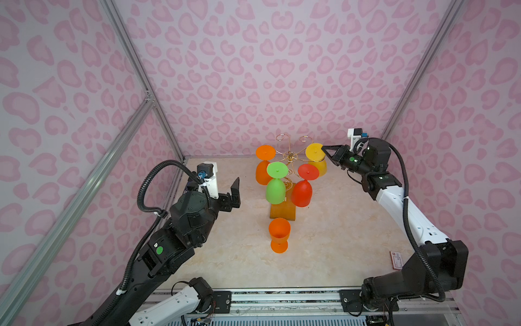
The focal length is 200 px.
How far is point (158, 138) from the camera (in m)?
1.040
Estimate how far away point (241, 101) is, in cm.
99.7
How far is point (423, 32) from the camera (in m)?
0.777
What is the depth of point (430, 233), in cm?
44.9
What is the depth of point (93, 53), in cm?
66.6
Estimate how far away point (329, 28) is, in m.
0.778
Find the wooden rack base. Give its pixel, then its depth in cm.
(285, 209), 98.3 cm
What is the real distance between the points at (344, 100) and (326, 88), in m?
0.117
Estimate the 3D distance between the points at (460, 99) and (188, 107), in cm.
112.7
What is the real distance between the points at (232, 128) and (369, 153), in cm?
73.4
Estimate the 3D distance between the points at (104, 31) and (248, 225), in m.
0.903
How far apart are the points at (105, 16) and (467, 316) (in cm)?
162.4
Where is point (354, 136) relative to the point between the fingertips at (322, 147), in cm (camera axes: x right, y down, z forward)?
9.4, -3.2, -6.4
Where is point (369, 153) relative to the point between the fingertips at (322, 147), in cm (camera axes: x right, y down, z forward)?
9.8, 3.7, -16.0
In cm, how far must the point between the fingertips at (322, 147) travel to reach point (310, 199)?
20.7
